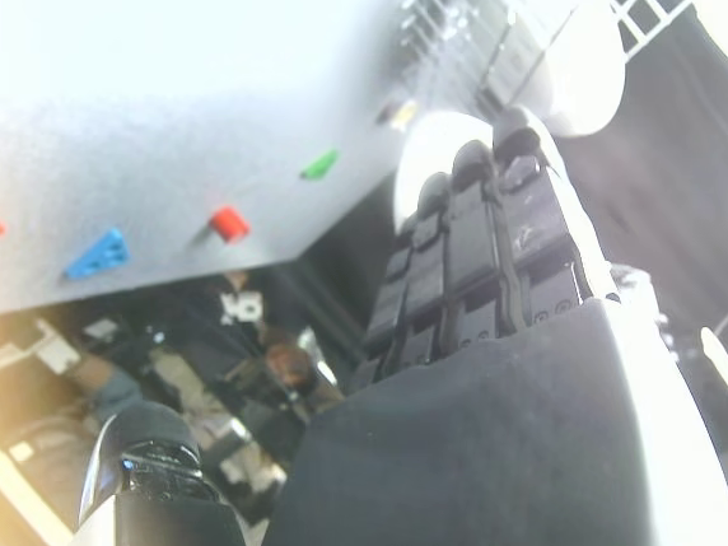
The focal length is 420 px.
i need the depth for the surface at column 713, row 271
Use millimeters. approximately 753 mm
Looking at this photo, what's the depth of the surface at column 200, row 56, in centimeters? approximately 24.9 cm
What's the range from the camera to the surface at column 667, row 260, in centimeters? approximately 78.8 cm
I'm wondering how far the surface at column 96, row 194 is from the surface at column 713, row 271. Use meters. approximately 0.963 m
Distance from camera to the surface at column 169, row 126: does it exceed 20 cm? yep
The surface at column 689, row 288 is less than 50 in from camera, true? yep
